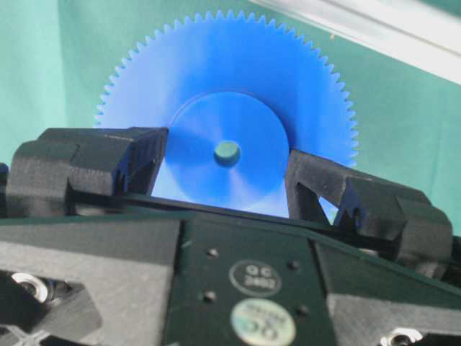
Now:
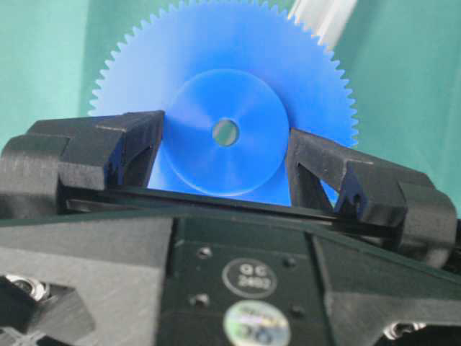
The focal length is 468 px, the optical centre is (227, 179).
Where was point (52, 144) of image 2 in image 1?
moved
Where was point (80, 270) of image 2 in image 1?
moved
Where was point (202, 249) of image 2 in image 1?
moved
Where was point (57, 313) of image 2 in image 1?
moved
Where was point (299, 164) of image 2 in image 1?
moved
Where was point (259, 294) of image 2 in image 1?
moved
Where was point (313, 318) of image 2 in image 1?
on the gripper
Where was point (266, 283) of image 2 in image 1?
moved
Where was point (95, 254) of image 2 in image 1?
moved
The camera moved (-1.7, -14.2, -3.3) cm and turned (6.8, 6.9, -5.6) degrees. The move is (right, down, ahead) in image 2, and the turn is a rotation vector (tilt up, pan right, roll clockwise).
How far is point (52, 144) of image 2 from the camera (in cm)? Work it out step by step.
Match in image 1: it moved, so can't triangulate
Estimated depth ≈ 12.1 cm
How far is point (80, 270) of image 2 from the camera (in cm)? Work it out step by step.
Match in image 1: it moved, so can't triangulate
Estimated depth ≈ 8.6 cm
